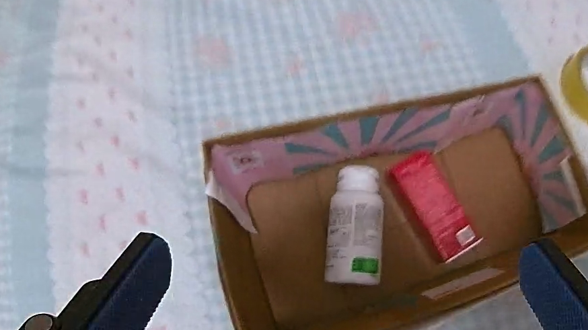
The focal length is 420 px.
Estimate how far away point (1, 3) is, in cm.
48.0
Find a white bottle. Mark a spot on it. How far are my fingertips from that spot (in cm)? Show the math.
Where the fingertips would meet: at (346, 235), depth ≈ 13.1 cm
White bottle: at (355, 218), depth ≈ 36.2 cm
Ahead = object depth − fingertip depth = 36.2 − 13.1 = 23.1 cm
Right of the fingertips ≈ 0.8 cm
Down from the fingertips ≈ 4.5 cm
Distance = √(ahead² + right² + down²) = √(23.1² + 0.8² + 4.5²) = 23.5 cm
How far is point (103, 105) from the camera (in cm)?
41.9
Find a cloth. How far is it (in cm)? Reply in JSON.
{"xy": [15, 114], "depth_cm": 40.5}
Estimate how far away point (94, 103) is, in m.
0.419
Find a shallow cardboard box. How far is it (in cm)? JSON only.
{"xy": [284, 308], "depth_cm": 36.4}
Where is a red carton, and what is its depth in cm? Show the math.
Position in the image: (419, 181)
Opposite edges: (405, 158), (463, 252)
Apparent span = √((463 − 405)² + (252 − 158)²) = 110 px
True span ≈ 10.8 cm
Depth = focal length × true span / apparent span = 420 × 10.8 / 110 = 41.2 cm
